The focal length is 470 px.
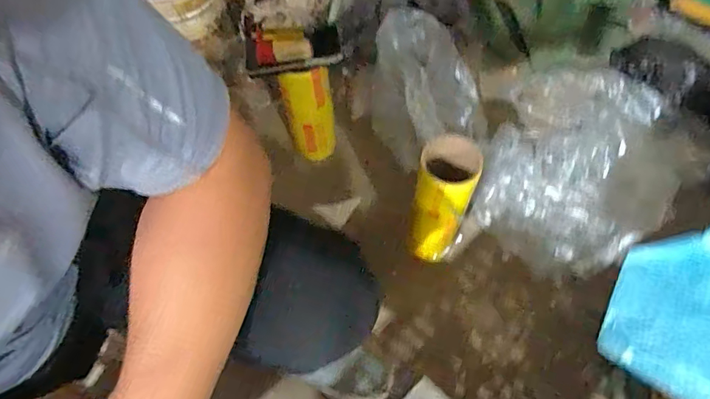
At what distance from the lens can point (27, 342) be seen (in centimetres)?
42.7

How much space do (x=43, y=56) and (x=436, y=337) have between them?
77.4 centimetres

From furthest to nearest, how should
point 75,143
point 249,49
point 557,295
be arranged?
point 557,295 > point 249,49 > point 75,143

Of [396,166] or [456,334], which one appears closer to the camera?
[456,334]

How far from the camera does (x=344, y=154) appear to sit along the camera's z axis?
1.050 meters

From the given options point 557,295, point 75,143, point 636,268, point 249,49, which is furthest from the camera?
point 557,295

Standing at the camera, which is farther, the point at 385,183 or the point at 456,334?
the point at 385,183

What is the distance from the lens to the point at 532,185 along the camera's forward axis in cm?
91.9

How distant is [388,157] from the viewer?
1.021m

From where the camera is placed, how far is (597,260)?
33.15 inches

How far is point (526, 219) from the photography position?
910mm

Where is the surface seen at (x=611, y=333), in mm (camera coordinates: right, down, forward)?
(256, 133, 470)

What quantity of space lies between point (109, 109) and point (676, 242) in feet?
1.610

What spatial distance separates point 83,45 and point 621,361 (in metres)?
0.509

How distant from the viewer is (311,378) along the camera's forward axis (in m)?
0.804

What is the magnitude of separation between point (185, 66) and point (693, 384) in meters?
0.496

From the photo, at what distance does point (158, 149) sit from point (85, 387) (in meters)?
0.736

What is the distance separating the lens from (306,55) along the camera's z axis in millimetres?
770

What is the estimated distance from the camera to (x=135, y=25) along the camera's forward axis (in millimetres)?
263

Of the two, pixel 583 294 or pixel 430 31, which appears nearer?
pixel 583 294

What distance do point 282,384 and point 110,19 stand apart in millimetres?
733

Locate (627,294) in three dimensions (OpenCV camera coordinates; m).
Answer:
(0.272, 0.094, 0.470)

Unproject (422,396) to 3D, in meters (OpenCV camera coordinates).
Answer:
(0.062, 0.180, 0.430)
